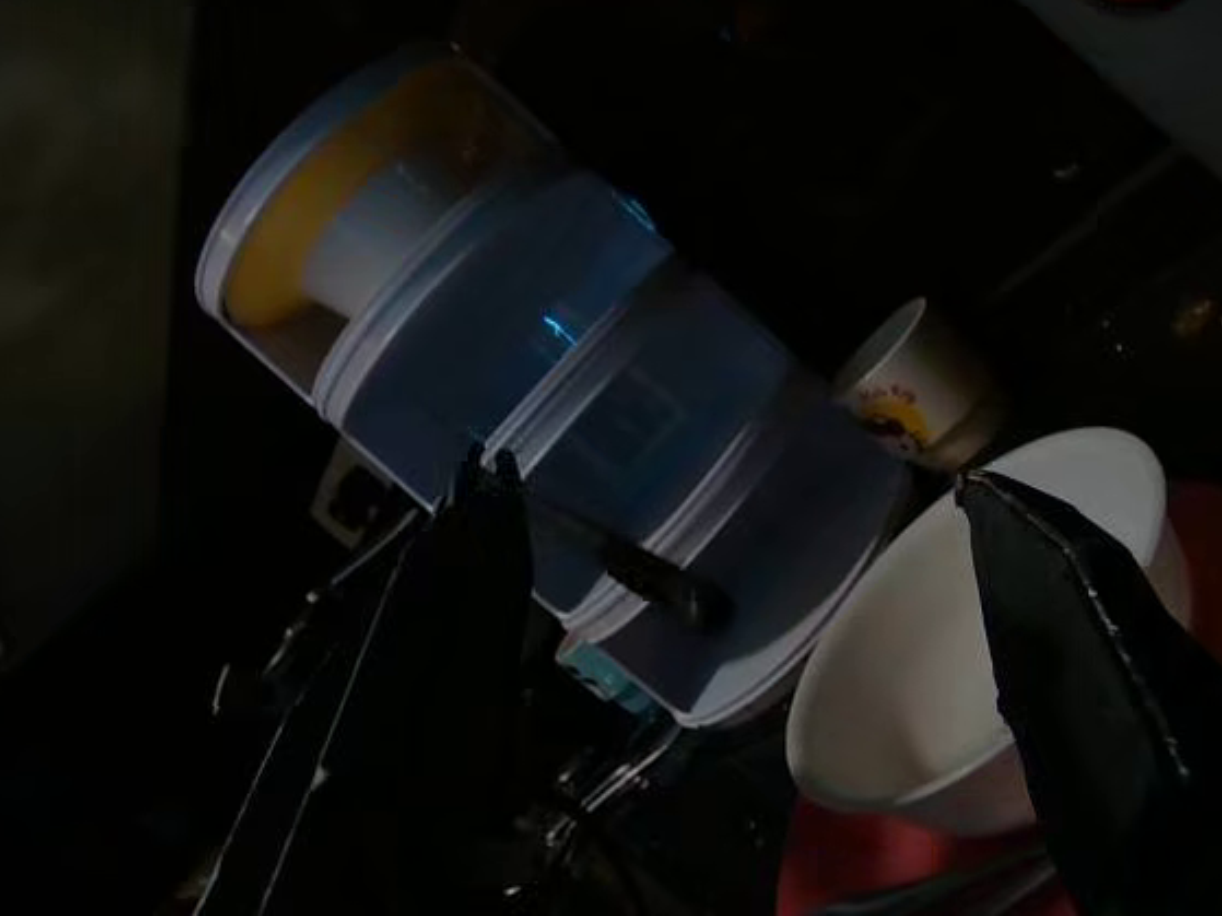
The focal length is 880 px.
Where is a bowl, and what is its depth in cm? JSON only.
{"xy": [899, 731], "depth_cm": 32.1}
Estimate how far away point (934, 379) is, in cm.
49.8
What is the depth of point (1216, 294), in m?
0.412
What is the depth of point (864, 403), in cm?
51.7
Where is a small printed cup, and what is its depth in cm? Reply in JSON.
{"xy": [912, 385], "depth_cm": 49.9}
